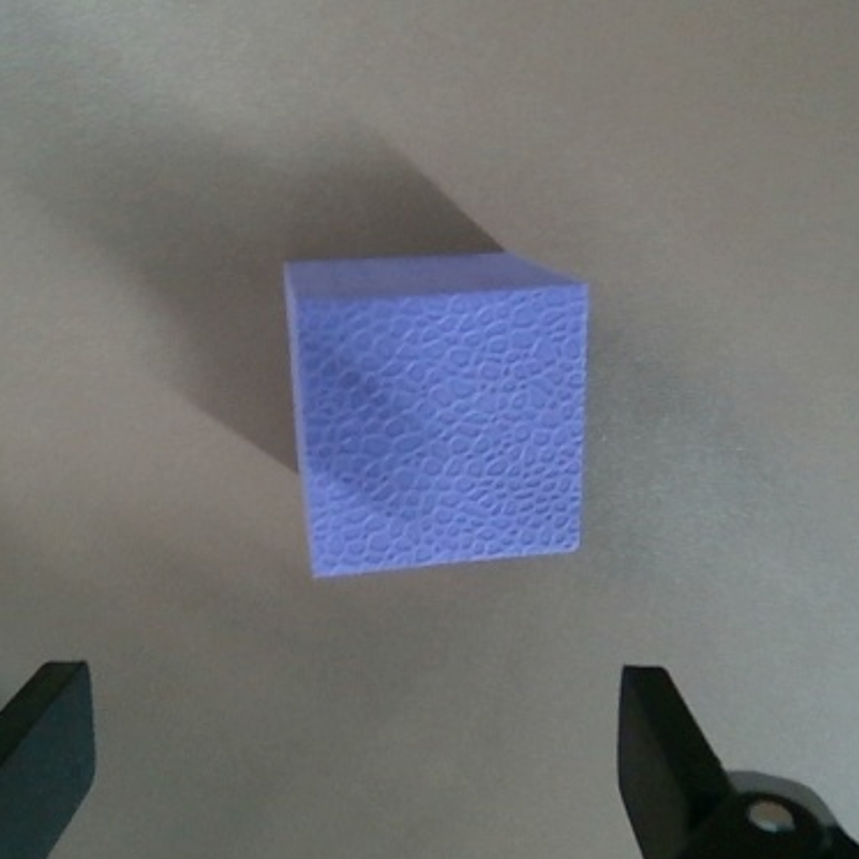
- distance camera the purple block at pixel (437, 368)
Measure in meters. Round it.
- 0.19 metres
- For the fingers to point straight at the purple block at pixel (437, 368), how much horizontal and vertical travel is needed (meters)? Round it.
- right 0.02 metres; up 0.06 metres
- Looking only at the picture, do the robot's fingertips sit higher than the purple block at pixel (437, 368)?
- no
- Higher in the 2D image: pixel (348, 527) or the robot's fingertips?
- pixel (348, 527)
